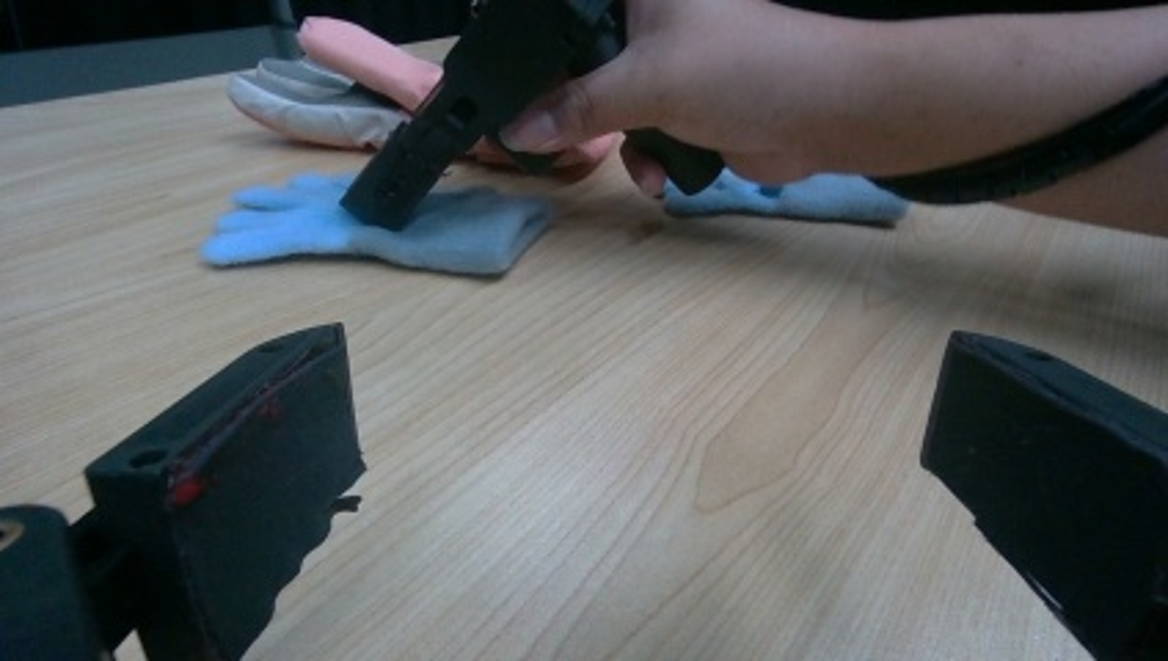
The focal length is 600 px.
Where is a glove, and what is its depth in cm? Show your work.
Pixel: (373, 229)
Edges: (220, 217), (544, 231)
Size in pixels = sqrt((544 - 220)**2 + (231 - 217)**2) = 324 px
Real size ~ 14.0 cm
Depth = focal length * real size / size in pixels = 600 * 14.0 / 324 = 25.9 cm
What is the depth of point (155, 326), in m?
0.201
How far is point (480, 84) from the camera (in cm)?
20.0
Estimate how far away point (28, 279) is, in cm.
22.0
